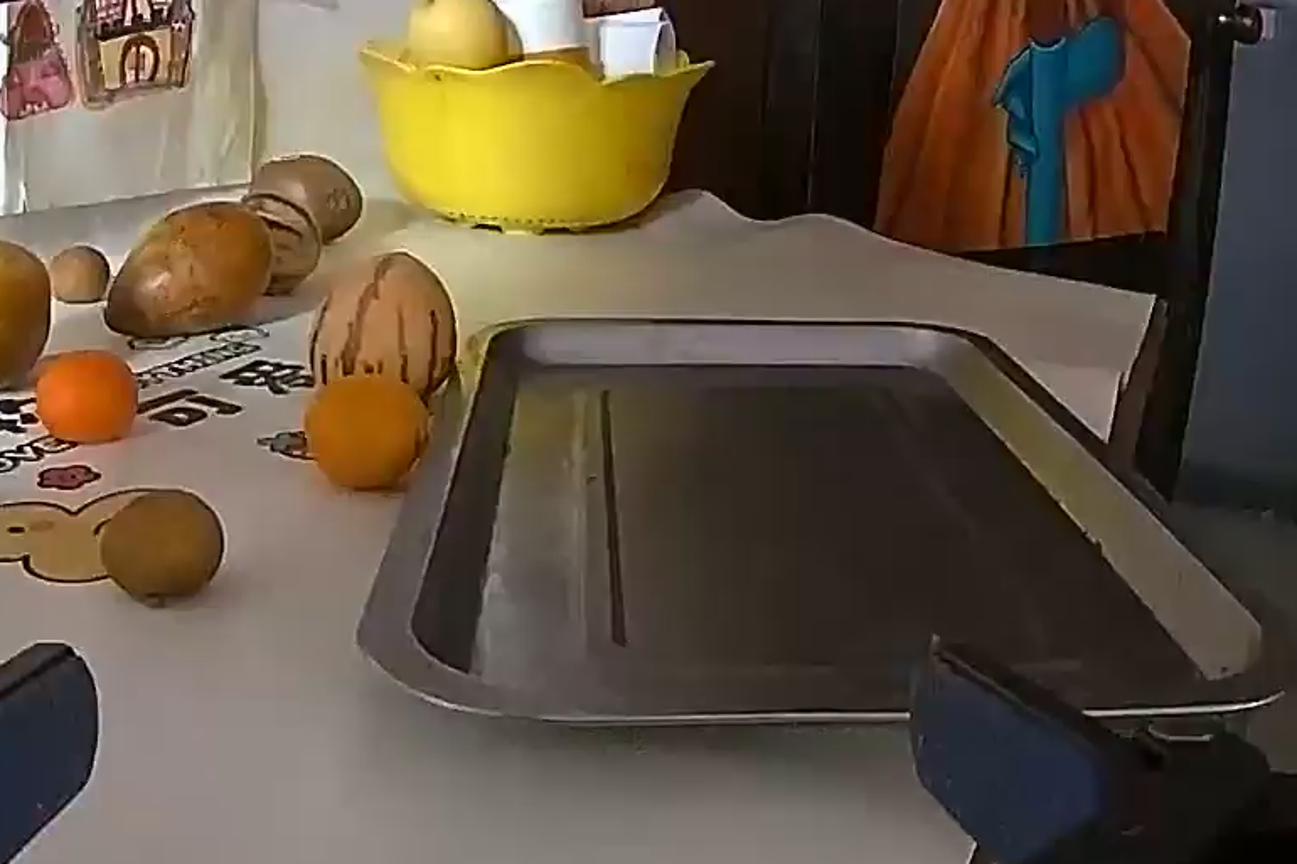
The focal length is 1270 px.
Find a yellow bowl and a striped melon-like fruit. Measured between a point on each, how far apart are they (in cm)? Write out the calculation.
Yellow bowl: pixel (539, 145), depth ≈ 68.3 cm
Striped melon-like fruit: pixel (389, 320), depth ≈ 41.8 cm
Offset in the image plane ≈ 11.7 cm
Depth offset = 68.3 - 41.8 = 26.5 cm
Distance = √(offset in the image plane² + depth offset²) = √(11.7² + 26.5²) = 29.0 cm
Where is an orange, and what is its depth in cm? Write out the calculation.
Position in the image: (362, 426)
Opposite edges: (305, 432), (426, 432)
Apparent span = 426 - 305 = 121 px
Actual span ≈ 3.5 cm
Depth = focal length × actual span / apparent span = 1270 × 3.5 / 121 = 36.7 cm
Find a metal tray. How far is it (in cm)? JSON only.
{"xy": [652, 526], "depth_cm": 34.4}
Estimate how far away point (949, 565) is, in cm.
31.1
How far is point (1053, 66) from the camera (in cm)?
120.2
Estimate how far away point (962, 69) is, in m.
1.120
